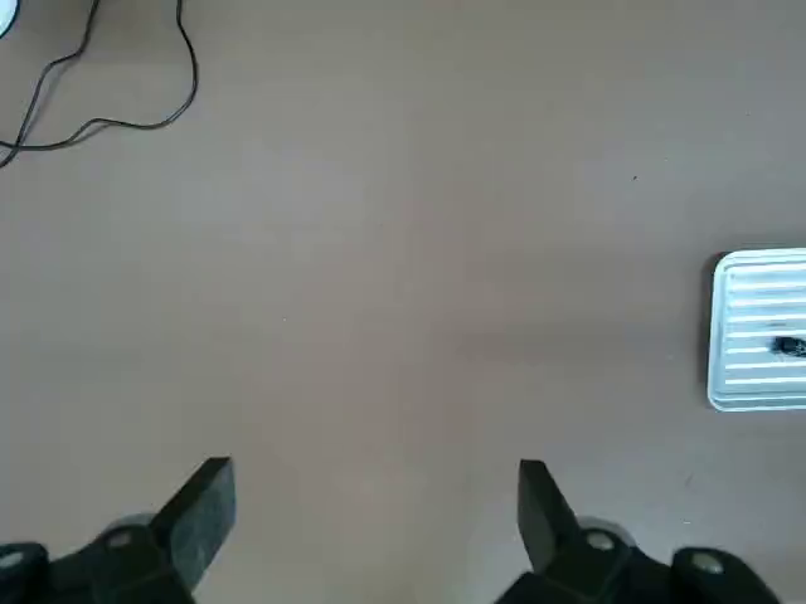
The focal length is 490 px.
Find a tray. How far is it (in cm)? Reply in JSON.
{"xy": [743, 290], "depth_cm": 58.3}
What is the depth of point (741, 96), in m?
0.548
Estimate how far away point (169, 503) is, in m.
0.111
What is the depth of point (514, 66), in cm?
55.1
